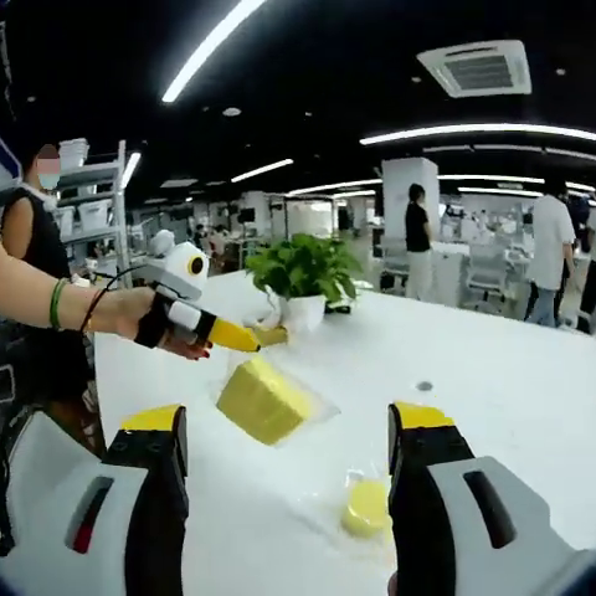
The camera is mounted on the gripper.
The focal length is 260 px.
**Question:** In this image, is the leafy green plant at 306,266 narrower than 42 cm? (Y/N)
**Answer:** Y

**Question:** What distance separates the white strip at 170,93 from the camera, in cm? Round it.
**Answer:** 184 cm

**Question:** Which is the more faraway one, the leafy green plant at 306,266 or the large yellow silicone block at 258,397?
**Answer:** the leafy green plant

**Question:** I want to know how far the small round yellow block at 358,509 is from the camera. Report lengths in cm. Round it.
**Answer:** 23 cm

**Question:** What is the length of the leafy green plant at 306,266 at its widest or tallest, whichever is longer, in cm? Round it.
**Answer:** 32 cm

